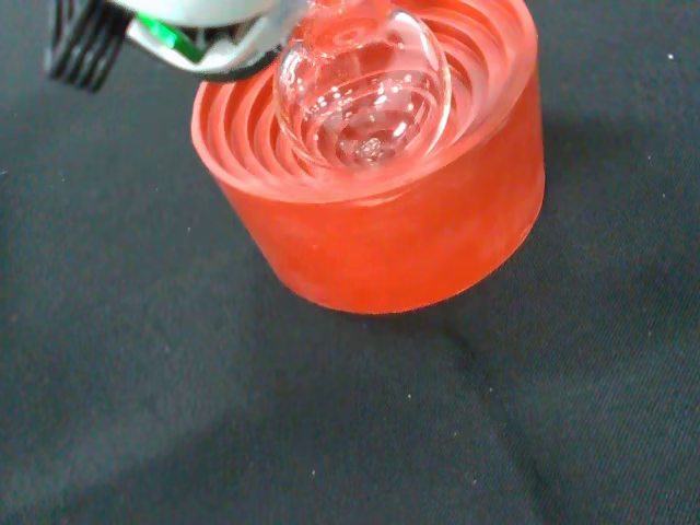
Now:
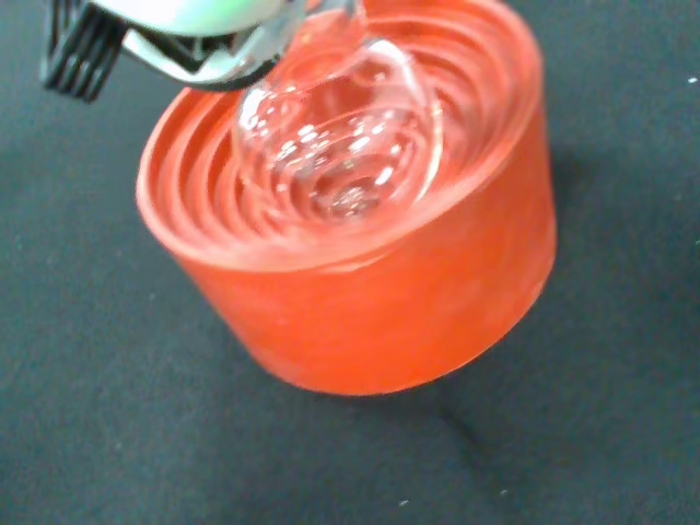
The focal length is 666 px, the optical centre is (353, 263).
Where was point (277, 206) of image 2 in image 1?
[307, 151]
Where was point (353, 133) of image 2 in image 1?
[376, 91]
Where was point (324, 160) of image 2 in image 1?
[350, 113]
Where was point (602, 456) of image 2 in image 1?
[570, 363]
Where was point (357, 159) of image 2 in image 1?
[378, 113]
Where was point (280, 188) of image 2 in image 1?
[313, 136]
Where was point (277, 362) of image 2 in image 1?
[305, 284]
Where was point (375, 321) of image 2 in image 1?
[393, 248]
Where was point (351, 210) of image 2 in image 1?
[370, 158]
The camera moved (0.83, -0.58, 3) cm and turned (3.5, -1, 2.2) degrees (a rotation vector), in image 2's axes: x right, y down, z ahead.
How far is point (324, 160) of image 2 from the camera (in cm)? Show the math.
Same point in image 1: (350, 113)
Lens distortion: small
With the camera's turn undone = (350, 113) rotated by (-3.5, 1, -2.2) degrees = (357, 155)
Disparity in x = 357 - 324 = 33 px
Pixels from centre = 357 - 353 = 4 px
Depth = (focal length * move right - pixels from centre * move ahead) / disparity = (666 * 0.83 - 4 * 3) / 33 = (552.78 - 12) / 33 = 540.78 / 33 = 16.4 cm
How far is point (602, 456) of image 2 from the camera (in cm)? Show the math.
Same point in image 1: (570, 363)
Lens distortion: small
With the camera's turn undone = (570, 363) rotated by (-3.5, 1, -2.2) degrees = (590, 397)
Disparity in y = 397 - 456 = -59 px
Pixels from centre = 397 - 263 = 134 px
Depth = (focal length * move down - pixels from centre * move ahead) / disparity = (666 * (-0.58) - 134 * 3) / (-59) = (-386.28 - 402) / (-59) = -788.28 / (-59) = 13.4 cm
